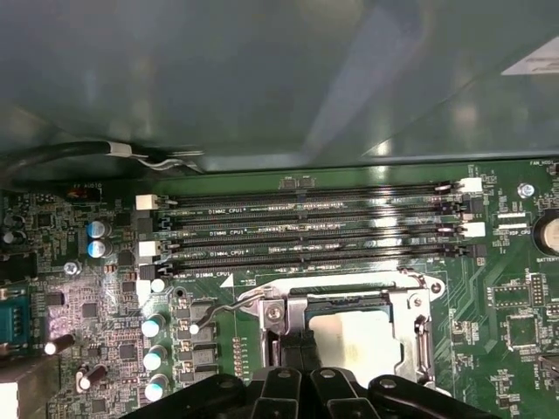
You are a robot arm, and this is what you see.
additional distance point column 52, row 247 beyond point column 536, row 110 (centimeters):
6.3
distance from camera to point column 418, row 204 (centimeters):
17.2
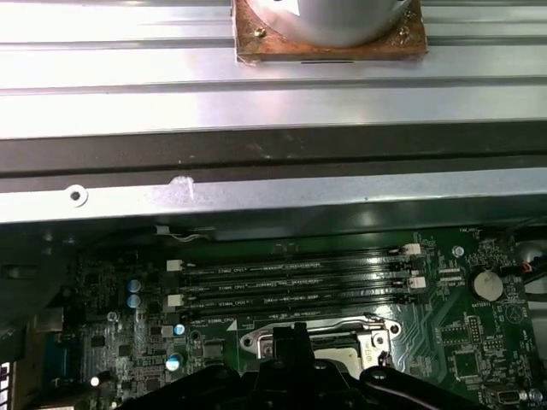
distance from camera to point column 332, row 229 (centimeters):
20.1
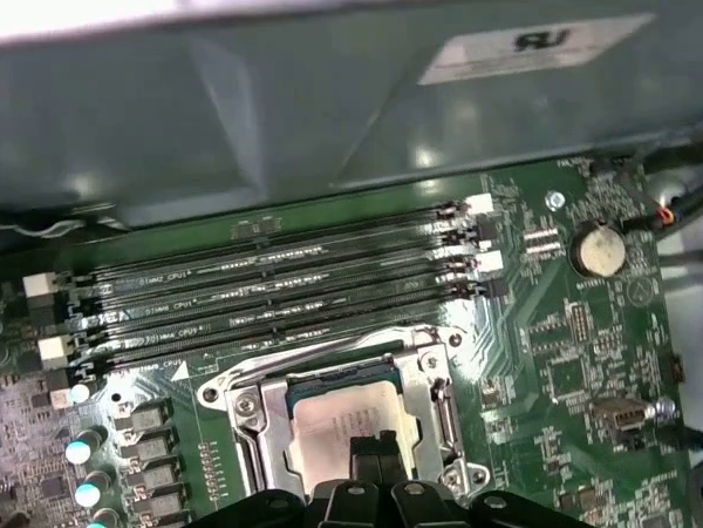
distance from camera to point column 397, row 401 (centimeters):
17.0
